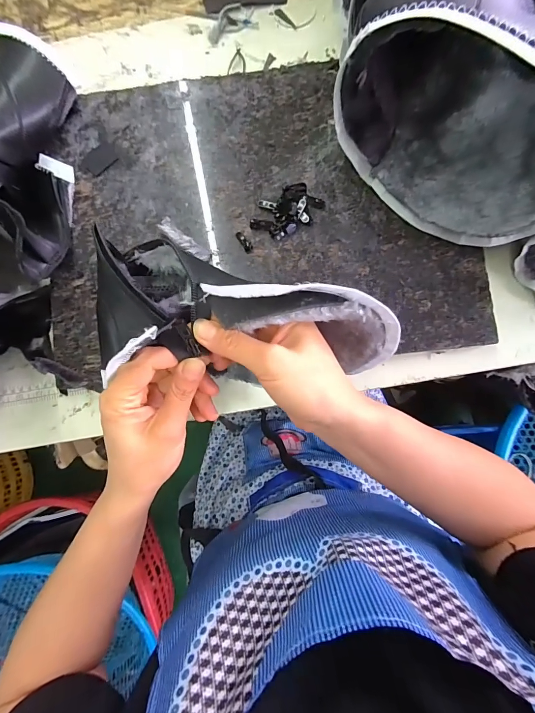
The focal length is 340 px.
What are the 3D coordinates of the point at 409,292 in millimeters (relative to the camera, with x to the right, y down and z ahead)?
(156, -70, 372)

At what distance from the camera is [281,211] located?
38.3cm

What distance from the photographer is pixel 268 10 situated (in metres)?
0.43

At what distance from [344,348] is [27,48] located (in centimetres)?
49.2

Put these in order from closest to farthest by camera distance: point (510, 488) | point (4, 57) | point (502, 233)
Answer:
point (510, 488)
point (502, 233)
point (4, 57)

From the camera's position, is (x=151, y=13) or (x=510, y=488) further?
(x=151, y=13)

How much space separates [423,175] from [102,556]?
457 mm

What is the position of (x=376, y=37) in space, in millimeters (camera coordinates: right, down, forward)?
(85, -249, 264)

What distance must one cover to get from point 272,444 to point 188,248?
0.30 m

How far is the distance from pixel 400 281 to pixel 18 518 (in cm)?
113.2

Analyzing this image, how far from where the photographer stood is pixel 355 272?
377 millimetres

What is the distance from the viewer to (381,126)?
1.154 feet

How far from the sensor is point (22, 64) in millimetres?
375

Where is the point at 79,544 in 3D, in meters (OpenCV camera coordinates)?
(-0.149, 0.149, 0.269)

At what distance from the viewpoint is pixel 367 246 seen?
381 mm

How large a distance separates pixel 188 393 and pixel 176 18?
495 millimetres

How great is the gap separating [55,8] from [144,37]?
11.0 centimetres

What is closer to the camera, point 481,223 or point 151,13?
point 481,223

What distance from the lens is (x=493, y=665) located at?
185 millimetres

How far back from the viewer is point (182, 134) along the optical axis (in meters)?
0.40

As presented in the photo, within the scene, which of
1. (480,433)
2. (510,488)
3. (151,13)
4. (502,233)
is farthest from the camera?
(480,433)

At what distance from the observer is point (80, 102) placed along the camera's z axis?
15.89 inches

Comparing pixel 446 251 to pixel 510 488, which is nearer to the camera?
pixel 510 488
